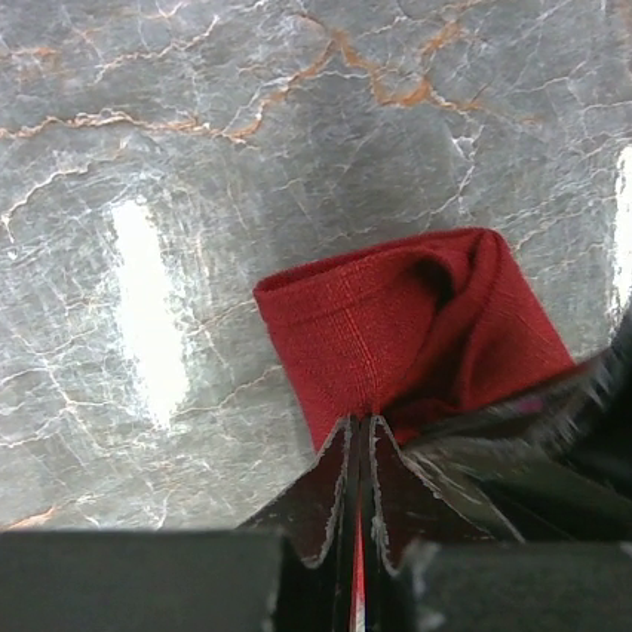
1. How far do I need to slide sideways to line up with the cloth seen at (x=420, y=330)?
right by 1.6 cm
2. How far must the jaws travel forward to reach the level of the cloth seen at (x=420, y=330)?
~2.5 cm
